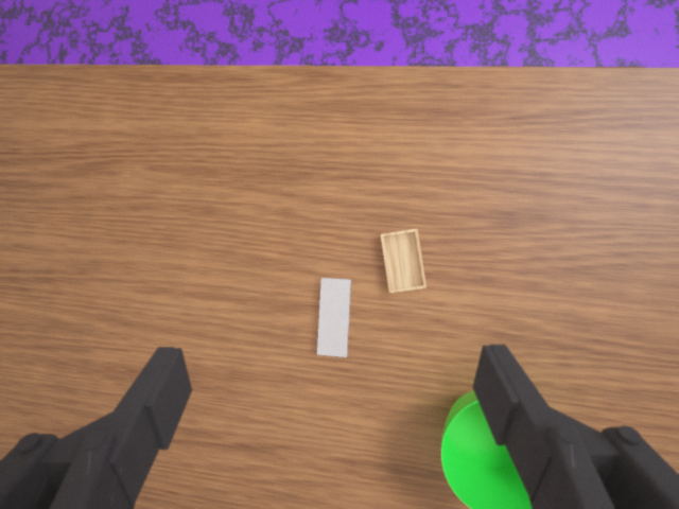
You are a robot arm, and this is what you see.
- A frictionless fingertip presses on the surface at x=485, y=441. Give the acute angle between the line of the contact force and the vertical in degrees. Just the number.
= 0
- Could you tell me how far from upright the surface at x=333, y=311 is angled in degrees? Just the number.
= 90
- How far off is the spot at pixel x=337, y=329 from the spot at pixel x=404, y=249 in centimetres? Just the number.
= 12
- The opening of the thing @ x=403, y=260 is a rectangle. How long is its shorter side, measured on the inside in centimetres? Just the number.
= 4
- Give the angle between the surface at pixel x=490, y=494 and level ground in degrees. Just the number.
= 77
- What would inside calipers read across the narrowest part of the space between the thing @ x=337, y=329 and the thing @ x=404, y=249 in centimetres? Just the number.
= 4
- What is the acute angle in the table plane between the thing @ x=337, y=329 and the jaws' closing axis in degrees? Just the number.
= 87
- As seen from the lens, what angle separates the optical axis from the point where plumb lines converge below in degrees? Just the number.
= 8
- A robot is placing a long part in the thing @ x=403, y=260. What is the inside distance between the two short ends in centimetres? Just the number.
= 6
